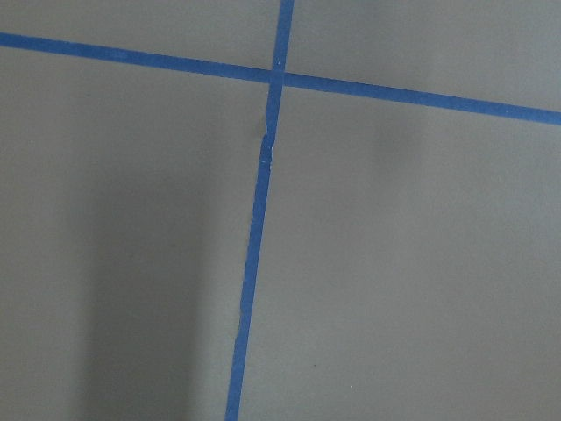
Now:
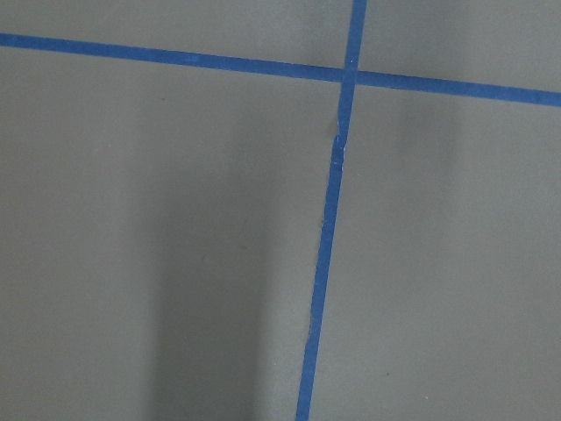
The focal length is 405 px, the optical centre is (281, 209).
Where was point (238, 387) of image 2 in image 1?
[169, 384]
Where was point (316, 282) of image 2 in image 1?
[246, 279]
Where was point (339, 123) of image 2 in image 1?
[267, 123]
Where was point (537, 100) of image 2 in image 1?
[452, 105]
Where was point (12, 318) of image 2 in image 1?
out of view
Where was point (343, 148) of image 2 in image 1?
[271, 148]
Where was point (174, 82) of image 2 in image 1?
[101, 77]
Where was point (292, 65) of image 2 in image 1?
[221, 64]
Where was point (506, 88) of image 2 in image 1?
[423, 93]
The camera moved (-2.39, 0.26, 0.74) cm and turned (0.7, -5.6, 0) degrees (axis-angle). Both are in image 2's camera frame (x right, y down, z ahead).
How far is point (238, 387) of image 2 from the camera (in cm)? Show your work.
Same point in image 1: (169, 384)
Lens distortion: small
Corrected for the turn = (169, 384) rotated by (-0.7, 5.6, 0) degrees = (210, 386)
Shift in x = 210 − 238 = -28 px
Pixels from centre = 210 − 281 = -71 px
Depth = (focal length × move right − pixels from centre × move ahead) / shift = (405 × (-2.39) − (-71) × 0.74) / (-28) = (-967.95 − (-52.54)) / (-28) = -915.41 / (-28) = 32.7 cm
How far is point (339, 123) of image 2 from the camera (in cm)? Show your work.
Same point in image 1: (267, 123)
Lens distortion: small
Corrected for the turn = (267, 123) rotated by (-0.7, 5.6, 0) degrees = (307, 128)
Shift in x = 307 − 339 = -32 px
Pixels from centre = 307 − 281 = 26 px
Depth = (focal length × move right − pixels from centre × move ahead) / shift = (405 × (-2.39) − 26 × 0.74) / (-32) = (-967.95 − 19.24) / (-32) = -987.19 / (-32) = 30.8 cm
